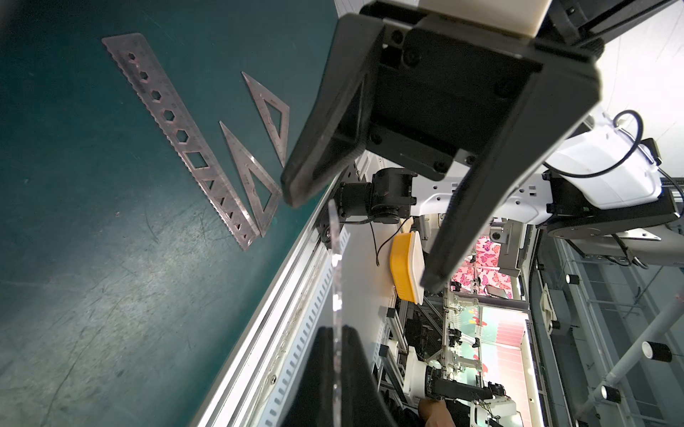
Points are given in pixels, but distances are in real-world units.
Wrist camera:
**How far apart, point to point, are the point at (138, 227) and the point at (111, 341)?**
3.1 inches

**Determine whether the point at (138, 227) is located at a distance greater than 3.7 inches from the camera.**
yep

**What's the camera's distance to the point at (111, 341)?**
6.9 inches

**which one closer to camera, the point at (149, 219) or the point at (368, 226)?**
the point at (149, 219)

